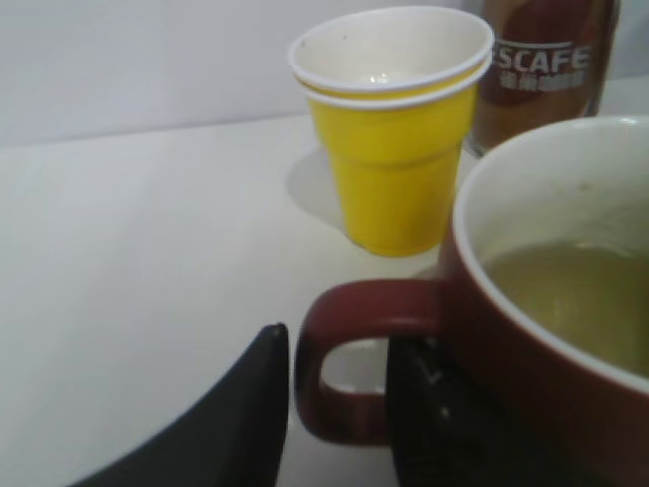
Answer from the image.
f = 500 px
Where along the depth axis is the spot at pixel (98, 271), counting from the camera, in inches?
Somewhere near 9.1 in.
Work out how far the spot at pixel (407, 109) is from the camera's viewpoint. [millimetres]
Looks like 156 mm.
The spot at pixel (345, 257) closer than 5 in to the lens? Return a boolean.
false
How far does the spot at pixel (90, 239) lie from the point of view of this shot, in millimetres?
Estimated at 251 mm.
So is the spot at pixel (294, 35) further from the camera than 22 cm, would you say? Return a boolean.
true
